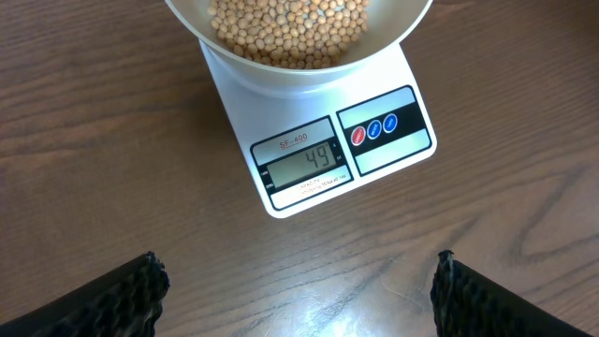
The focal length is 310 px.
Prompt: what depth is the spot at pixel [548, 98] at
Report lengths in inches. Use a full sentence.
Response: From the viewpoint of this photo, the spot at pixel [548, 98] is 11.2in away.

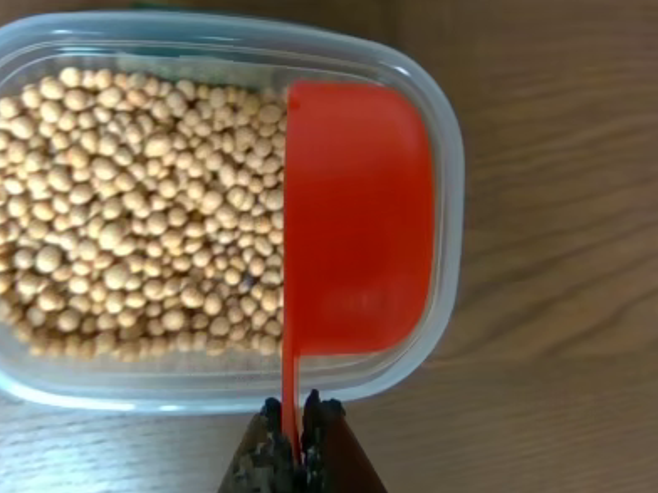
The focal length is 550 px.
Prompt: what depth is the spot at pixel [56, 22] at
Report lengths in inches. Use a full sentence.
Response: From the viewpoint of this photo, the spot at pixel [56, 22] is 5.6in away.

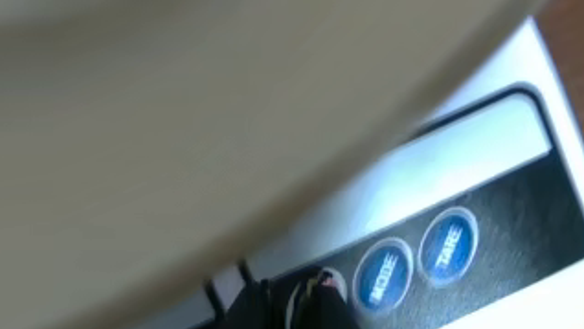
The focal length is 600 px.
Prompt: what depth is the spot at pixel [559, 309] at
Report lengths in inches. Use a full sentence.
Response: From the viewpoint of this photo, the spot at pixel [559, 309] is 4.9in away.

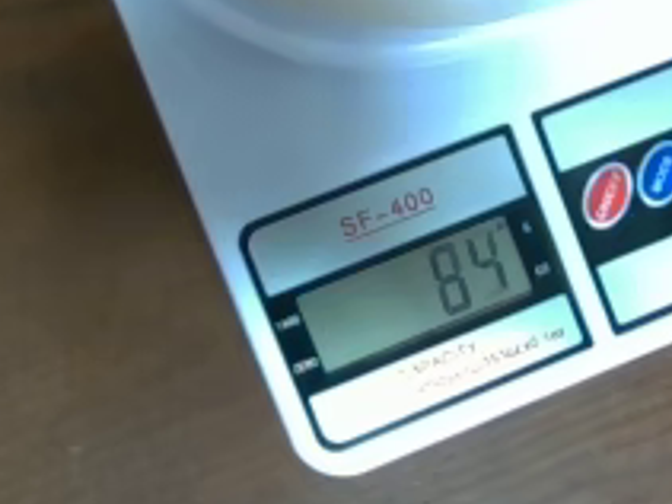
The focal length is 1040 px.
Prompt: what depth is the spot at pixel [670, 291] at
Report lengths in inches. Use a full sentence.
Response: From the viewpoint of this photo, the spot at pixel [670, 291] is 9.6in away.

